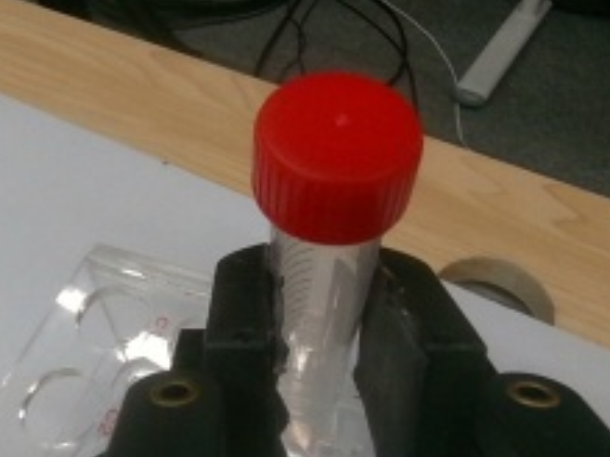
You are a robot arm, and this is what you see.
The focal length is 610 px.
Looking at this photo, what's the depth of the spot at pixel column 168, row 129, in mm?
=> 322 mm.
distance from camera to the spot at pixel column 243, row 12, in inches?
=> 59.8 in.
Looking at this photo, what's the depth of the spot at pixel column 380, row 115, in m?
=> 0.065 m.
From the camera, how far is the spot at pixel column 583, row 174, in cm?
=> 117.2 cm.
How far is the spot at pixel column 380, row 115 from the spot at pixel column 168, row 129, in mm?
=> 273 mm.
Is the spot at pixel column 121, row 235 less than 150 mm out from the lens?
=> No.
